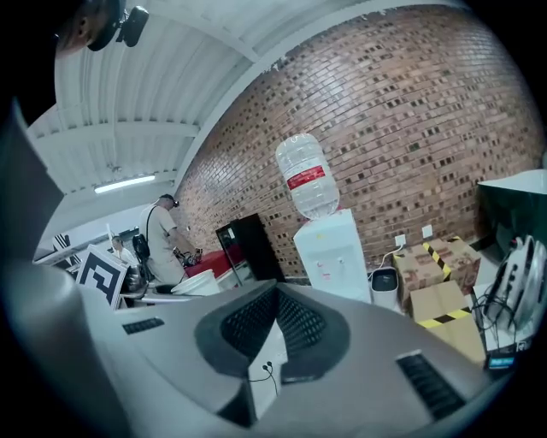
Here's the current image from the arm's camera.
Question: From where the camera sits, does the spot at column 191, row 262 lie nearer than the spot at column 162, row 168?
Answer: Yep

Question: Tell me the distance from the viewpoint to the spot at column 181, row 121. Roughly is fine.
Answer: 1.5 m

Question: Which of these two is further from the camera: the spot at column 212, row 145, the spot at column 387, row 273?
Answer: The spot at column 212, row 145

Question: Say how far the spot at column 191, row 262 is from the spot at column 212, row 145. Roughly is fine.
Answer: 1.6 m

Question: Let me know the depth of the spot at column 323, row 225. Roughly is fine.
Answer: 0.6 m

